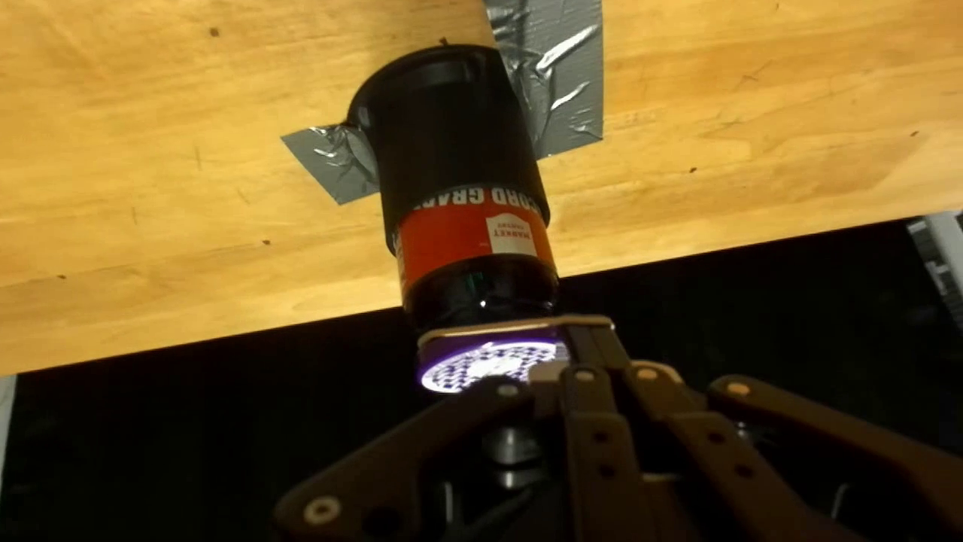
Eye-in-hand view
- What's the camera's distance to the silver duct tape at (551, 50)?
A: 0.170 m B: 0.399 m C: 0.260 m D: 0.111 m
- C
